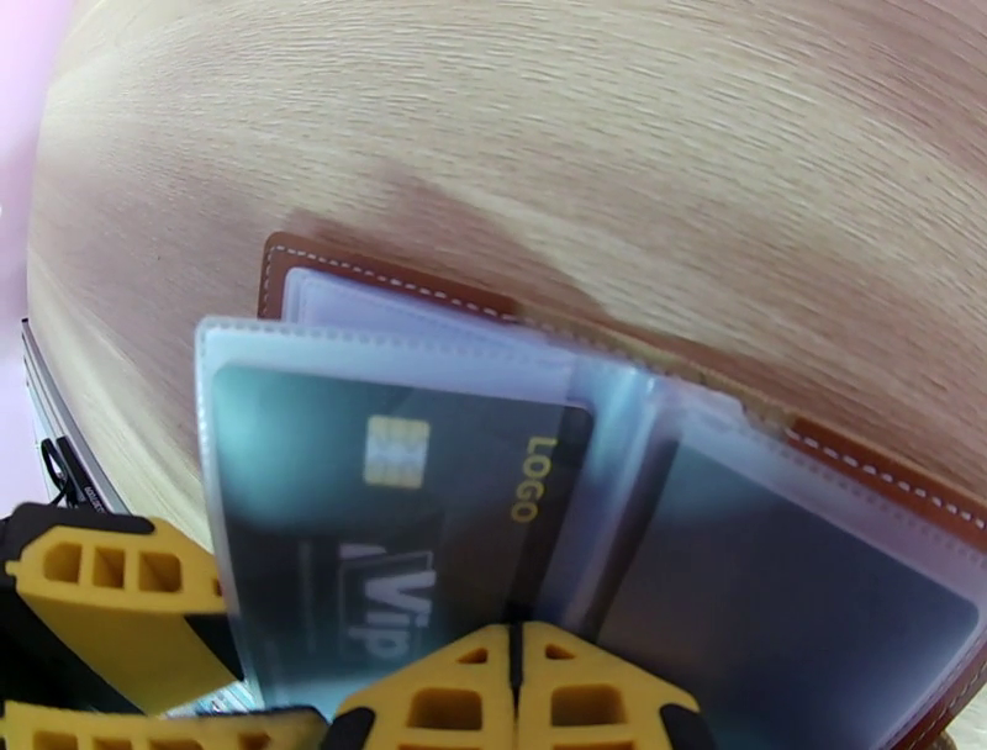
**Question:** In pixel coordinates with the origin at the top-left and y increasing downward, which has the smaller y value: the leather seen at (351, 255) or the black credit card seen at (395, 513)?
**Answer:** the leather

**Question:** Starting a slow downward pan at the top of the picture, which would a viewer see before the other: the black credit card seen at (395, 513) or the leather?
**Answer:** the leather

